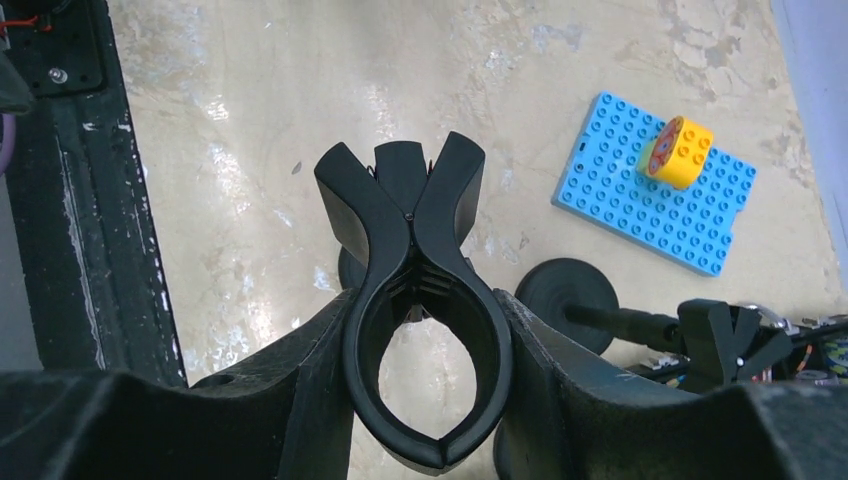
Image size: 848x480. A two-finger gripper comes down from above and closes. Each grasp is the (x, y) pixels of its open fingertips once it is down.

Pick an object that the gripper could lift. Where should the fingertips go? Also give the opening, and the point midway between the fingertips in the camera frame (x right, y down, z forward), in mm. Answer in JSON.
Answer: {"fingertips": [[633, 143], [708, 167]], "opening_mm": 79, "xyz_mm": [231, -87, 416]}

